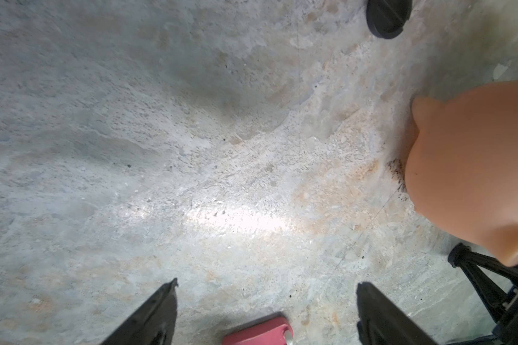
lateral correction for the peach piggy bank:
141 mm to the right
the peach piggy bank forward distance from tips along the gripper's pointing direction:
58 mm
tool tip to the loose black plug along axis:
118 mm
claw alignment to the loose black plug:
88 mm to the right, then 119 mm up
EE-frame vertical error the peach piggy bank:
33 mm up
